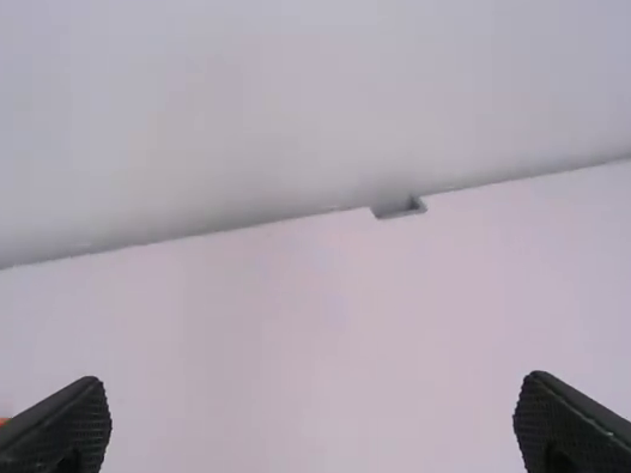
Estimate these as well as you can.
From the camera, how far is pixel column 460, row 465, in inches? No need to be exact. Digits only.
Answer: 14
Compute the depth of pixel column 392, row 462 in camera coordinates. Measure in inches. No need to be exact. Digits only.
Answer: 14
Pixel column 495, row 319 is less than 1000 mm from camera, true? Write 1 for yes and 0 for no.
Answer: 1
